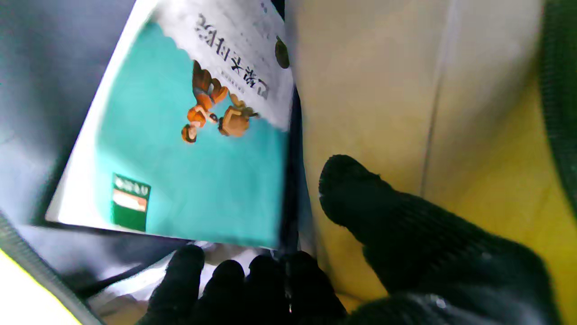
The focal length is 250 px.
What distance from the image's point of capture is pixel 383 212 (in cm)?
6.7

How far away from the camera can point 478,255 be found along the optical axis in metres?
0.051

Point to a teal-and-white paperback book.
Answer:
(180, 149)

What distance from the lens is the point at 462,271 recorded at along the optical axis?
51mm

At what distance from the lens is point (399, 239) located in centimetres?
6.1

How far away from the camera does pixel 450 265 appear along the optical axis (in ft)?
0.174

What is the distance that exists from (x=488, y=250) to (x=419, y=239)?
1.3 centimetres

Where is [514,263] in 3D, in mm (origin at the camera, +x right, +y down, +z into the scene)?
(47, 20, 48)

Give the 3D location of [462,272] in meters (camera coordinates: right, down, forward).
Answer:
(0.039, 0.023, 0.051)

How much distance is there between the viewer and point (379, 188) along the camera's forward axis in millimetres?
75

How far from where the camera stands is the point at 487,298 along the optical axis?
4.7 centimetres

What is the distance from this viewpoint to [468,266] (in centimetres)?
5.1
